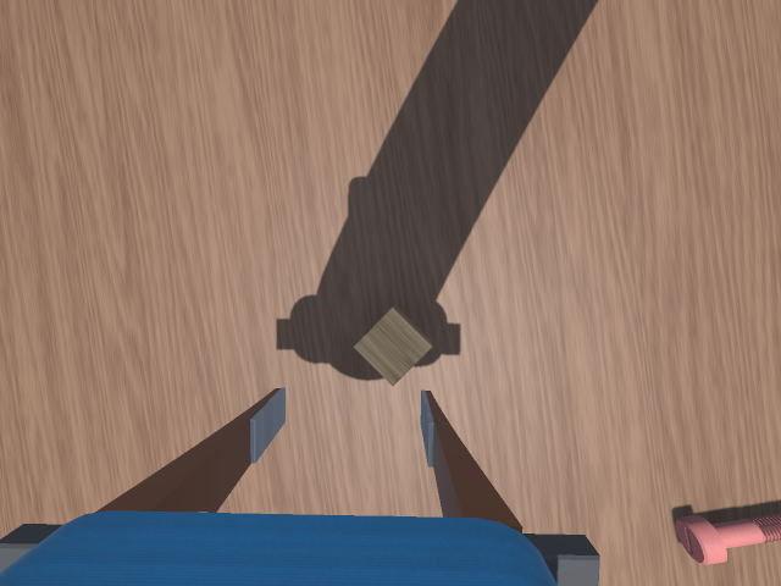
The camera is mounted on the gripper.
- Is the gripper pointing at the block tightly enough, meaning within 1.9 inches? Answer yes or no.
- yes
- What distance along the pointing axis separates the jaws from point (234, 330) in inches? Round it.
- about 3 inches
- how should u move the fingers to reach the bolt (side, height, depth)
Answer in inches. Round it.
- 8 inches right, 4 inches down, 2 inches forward
- Left of the end effector or right of it, where's point (234, 330)?
- left
- Should the arm shift up or down, in the image from its camera, to be aimed at point (156, 438)?
- down
